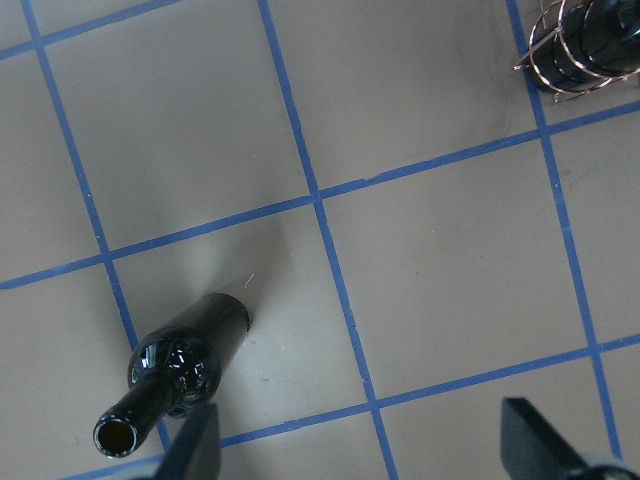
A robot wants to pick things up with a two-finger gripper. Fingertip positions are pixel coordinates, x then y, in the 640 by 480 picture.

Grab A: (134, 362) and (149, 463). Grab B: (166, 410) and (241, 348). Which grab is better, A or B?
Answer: A

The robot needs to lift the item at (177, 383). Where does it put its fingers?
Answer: [[113, 380], [172, 434]]

